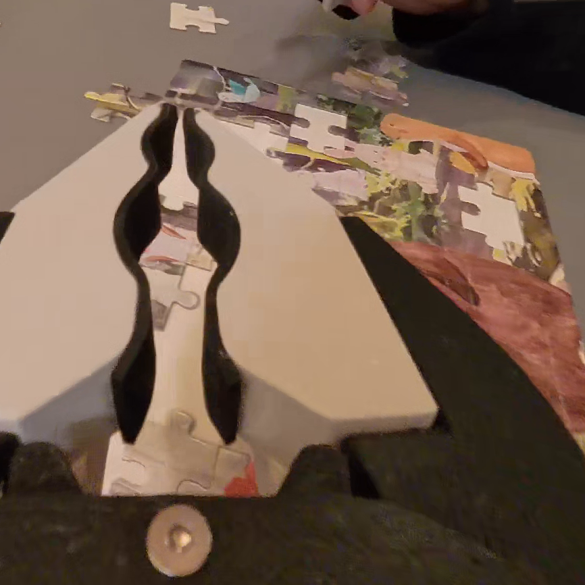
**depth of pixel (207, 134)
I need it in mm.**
The camera is 115 millimetres from pixel (207, 134).

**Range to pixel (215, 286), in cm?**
The depth is 22.2 centimetres.

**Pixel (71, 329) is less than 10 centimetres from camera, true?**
yes

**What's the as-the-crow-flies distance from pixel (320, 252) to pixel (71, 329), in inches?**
Roughly 1.6 inches in a straight line.

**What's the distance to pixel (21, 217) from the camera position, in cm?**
Roughly 8.8 centimetres.

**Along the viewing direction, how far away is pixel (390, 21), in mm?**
Somewhere near 407 millimetres.

